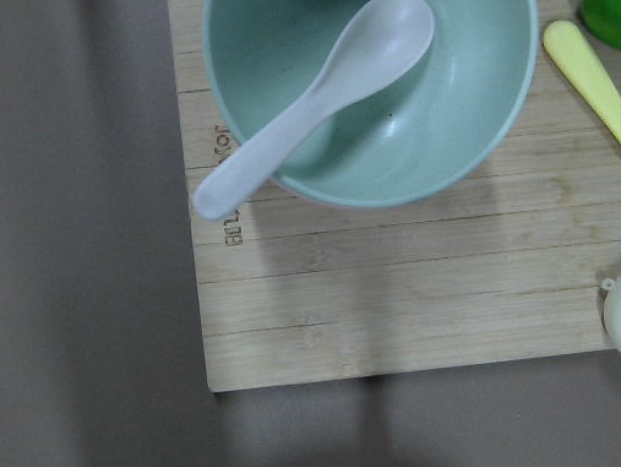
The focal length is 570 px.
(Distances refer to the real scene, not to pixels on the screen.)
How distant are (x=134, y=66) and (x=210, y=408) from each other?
211 mm

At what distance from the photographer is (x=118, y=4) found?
341 mm

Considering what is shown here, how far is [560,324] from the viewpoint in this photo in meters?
0.335

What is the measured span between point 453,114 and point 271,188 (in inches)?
4.54

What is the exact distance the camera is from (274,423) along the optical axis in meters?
0.339

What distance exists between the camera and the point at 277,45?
0.266 metres

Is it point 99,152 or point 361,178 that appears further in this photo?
point 99,152

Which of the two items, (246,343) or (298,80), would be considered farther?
(246,343)

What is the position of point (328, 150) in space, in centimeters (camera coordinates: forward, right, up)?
(27.2, 0.9, 4.0)

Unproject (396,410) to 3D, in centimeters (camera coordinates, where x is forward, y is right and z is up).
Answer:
(34.0, 5.1, -10.6)

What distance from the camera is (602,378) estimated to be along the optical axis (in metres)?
0.341

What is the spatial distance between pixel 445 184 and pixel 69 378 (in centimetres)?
24.9

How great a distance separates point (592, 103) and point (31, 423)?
1.254 ft

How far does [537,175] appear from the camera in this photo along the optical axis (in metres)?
0.335

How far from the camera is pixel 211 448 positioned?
33.9 centimetres

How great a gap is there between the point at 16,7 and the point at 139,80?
8.7 cm

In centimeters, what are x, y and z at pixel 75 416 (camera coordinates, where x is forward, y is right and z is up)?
(33.8, -14.1, -11.0)

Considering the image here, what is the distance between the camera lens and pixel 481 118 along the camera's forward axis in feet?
0.822

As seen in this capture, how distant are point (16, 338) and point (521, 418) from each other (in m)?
0.306

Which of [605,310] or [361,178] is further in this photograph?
[605,310]

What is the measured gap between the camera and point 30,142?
34.0 centimetres
